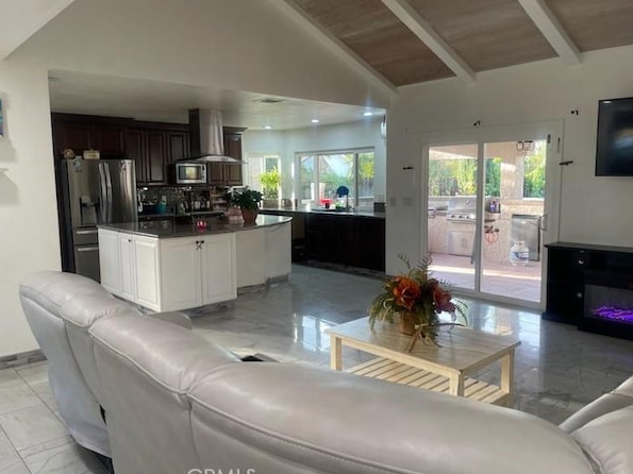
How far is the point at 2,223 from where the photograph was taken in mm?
3874

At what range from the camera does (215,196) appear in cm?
897

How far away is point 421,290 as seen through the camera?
2.83 meters

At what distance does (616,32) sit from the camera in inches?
175

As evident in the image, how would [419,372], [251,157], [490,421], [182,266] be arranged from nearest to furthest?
[490,421], [419,372], [182,266], [251,157]

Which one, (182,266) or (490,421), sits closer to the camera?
(490,421)

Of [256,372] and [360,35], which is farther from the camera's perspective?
[360,35]

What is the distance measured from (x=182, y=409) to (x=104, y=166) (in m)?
6.13

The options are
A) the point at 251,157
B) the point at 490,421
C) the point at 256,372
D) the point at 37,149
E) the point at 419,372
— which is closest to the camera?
the point at 490,421

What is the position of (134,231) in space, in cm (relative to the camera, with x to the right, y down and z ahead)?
(-192, -6, 515)

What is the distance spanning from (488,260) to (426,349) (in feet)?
11.4

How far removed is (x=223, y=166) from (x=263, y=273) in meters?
3.11

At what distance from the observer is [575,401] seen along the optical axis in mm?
3182

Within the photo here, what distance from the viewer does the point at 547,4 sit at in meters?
4.27

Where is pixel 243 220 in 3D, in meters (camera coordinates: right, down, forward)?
(-0.96, -0.22, 6.39)

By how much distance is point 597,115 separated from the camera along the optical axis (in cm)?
483

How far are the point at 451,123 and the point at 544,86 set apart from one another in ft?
3.82

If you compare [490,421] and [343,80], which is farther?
[343,80]

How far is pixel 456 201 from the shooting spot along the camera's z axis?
6.21 meters

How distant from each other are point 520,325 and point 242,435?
4403 millimetres

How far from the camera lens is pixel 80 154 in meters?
7.00

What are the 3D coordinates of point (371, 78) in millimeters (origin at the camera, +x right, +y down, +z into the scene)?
(725, -2083, 6352)

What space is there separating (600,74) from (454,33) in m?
1.49
